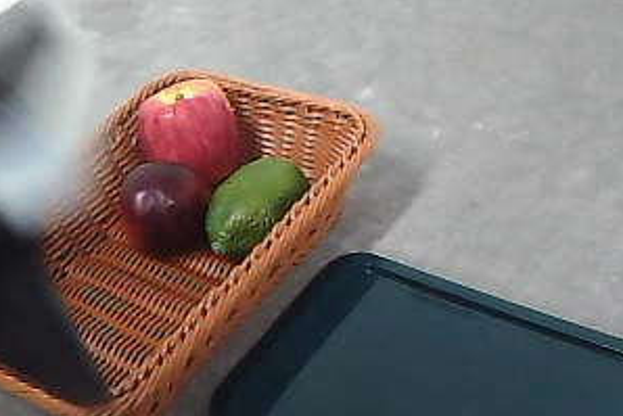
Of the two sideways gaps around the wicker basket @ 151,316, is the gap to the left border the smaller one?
yes

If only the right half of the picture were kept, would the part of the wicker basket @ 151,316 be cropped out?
yes

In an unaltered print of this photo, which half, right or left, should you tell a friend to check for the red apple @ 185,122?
left

